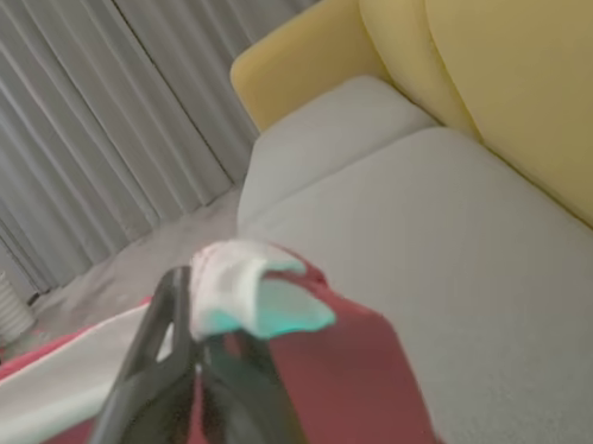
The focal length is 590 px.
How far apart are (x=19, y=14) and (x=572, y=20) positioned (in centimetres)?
347.3

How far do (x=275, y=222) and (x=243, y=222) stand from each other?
282mm

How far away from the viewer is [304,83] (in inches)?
101.42

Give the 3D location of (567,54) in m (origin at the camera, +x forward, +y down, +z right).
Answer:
(0.649, -0.170, 0.270)

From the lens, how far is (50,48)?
3378 mm

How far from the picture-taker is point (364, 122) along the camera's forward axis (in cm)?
164.5

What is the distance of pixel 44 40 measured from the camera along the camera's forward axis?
3.362m

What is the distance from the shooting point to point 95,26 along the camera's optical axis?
3.344 meters

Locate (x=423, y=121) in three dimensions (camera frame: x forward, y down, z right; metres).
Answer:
(1.452, -0.235, 0.291)

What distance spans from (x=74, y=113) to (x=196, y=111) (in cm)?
77.8

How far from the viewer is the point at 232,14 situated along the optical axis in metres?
3.347

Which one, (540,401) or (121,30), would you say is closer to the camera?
(540,401)

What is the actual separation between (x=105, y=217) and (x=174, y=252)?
3.146 feet

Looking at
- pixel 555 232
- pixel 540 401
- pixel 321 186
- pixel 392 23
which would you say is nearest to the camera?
pixel 540 401

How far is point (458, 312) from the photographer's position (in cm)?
64.4

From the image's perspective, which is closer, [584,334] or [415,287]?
[584,334]

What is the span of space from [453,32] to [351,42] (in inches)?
56.75

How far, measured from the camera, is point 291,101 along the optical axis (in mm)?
2611

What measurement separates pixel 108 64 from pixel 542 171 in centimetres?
302.2

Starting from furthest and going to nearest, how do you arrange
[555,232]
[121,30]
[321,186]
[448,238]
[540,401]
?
[121,30] → [321,186] → [448,238] → [555,232] → [540,401]

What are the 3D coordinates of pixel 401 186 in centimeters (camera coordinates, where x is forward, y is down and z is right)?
(106.2, -6.0, 17.6)

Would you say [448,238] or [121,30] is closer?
[448,238]

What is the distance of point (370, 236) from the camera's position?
3.042ft
